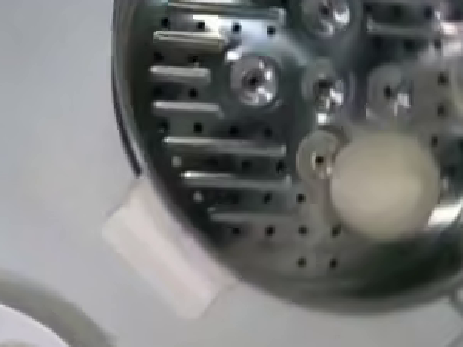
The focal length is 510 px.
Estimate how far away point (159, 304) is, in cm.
49.6
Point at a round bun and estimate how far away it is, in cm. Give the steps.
Pixel: (386, 171)
Edges: (385, 131), (385, 241)
Size in pixels = 241 - 131 = 110 px
Physical size ≈ 7.4 cm
Depth = focal length * physical size / size in pixels = 510 * 7.4 / 110 = 34.3 cm
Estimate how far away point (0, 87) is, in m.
0.463
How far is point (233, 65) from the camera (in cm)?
35.1
